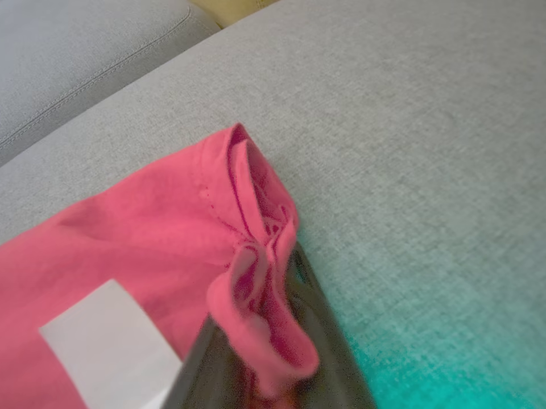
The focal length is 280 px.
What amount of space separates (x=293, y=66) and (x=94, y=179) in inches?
5.17

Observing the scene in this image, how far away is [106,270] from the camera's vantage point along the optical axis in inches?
3.97

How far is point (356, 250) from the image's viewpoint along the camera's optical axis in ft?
0.309

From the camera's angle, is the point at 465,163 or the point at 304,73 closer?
the point at 465,163

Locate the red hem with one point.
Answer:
(257, 295)

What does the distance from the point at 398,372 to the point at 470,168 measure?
7.6cm

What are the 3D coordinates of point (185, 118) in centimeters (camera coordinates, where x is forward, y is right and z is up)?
(16.8, -5.2, 5.0)

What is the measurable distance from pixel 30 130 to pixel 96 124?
0.815 feet

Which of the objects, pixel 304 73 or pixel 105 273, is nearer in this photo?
pixel 105 273

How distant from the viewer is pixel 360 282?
0.287ft

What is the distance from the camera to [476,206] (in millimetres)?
93

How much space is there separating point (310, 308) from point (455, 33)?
0.565ft

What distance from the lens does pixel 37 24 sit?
0.498 m

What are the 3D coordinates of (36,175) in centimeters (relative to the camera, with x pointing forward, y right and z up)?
(18.2, -15.7, 2.0)

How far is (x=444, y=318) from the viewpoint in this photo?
0.252 feet

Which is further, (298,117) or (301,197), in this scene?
(298,117)

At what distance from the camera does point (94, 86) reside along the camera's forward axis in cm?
37.7

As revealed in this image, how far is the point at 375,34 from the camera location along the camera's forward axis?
6.81 inches
